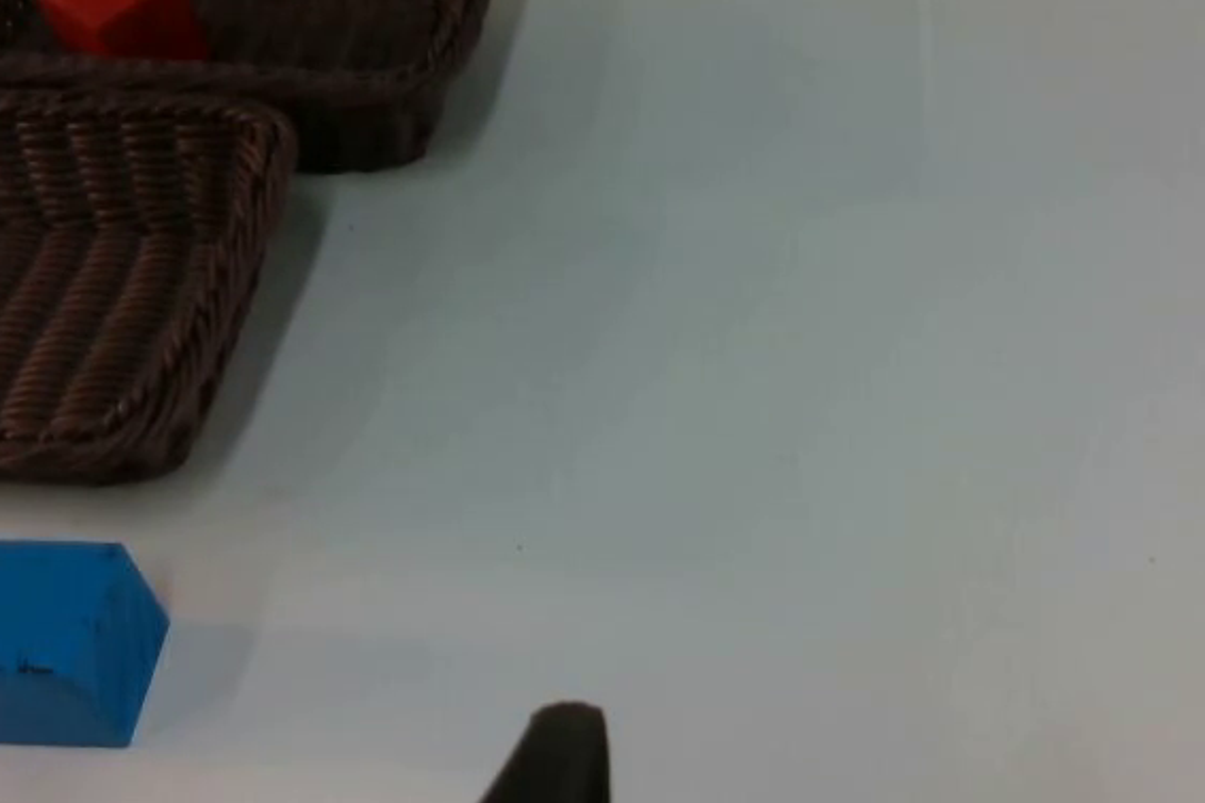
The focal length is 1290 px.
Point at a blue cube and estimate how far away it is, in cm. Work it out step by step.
Position in the image: (77, 625)
Edges: (76, 544), (76, 746)
Size in the image = 746 − 544 = 202 px
Physical size ≈ 6.6 cm
Distance from the camera = focal length × physical size ÷ size in the image = 1290 × 6.6 ÷ 202 = 42.1 cm
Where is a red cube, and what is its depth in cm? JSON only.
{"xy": [116, 5], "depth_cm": 59.1}
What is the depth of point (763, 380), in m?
0.52
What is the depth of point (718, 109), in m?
0.64
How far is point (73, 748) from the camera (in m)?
0.43
